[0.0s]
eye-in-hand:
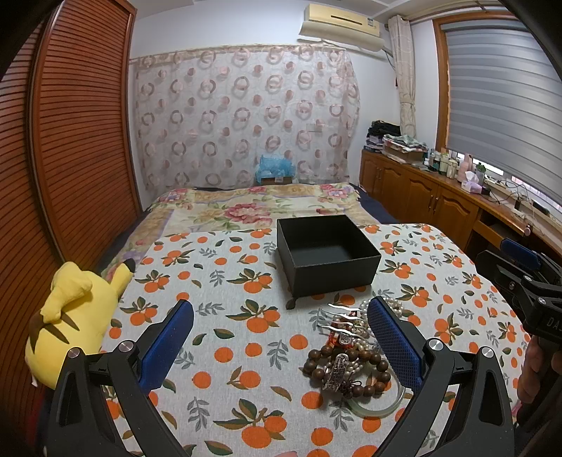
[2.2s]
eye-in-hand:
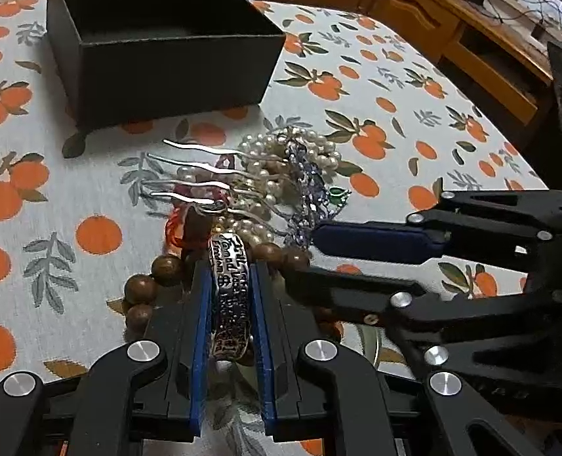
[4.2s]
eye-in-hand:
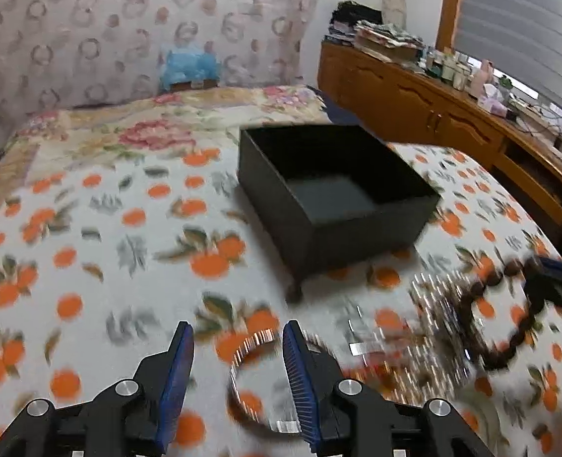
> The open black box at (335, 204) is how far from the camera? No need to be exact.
The open black box at (335, 204) sits 0.3m from the camera.
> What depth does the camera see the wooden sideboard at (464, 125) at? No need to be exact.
The wooden sideboard at (464, 125) sits 1.2m from the camera.
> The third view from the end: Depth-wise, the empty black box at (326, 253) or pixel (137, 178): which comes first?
Measured from the camera, the closer of the empty black box at (326, 253) and pixel (137, 178) is the empty black box at (326, 253).
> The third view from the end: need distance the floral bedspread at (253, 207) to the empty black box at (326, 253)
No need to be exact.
As the crow flies, the floral bedspread at (253, 207) to the empty black box at (326, 253) is 0.9m.
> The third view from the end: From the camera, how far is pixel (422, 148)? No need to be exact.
Looking through the camera, pixel (422, 148) is about 1.5m away.
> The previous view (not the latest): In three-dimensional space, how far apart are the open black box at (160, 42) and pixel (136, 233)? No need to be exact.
The distance of the open black box at (160, 42) from pixel (136, 233) is about 0.1m.
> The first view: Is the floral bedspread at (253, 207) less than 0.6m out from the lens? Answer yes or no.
no
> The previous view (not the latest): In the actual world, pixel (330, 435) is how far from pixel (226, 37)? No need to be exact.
Pixel (330, 435) and pixel (226, 37) sit about 0.2m from each other.
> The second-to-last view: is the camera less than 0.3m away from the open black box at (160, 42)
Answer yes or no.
yes
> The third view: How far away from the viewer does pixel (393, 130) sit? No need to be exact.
The estimated depth of pixel (393, 130) from the camera is 1.6m.
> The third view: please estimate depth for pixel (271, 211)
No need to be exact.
Looking through the camera, pixel (271, 211) is about 0.2m away.
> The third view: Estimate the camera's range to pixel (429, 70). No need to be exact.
Pixel (429, 70) lies at roughly 1.5m from the camera.
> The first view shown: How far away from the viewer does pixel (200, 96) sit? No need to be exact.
From the look of it, pixel (200, 96) is 1.6m from the camera.
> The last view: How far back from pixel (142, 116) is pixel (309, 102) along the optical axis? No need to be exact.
The distance from the camera to pixel (309, 102) minus the distance to pixel (142, 116) comes out to 0.3m.
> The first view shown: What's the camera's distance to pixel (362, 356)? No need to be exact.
The camera is separated from pixel (362, 356) by 0.2m.
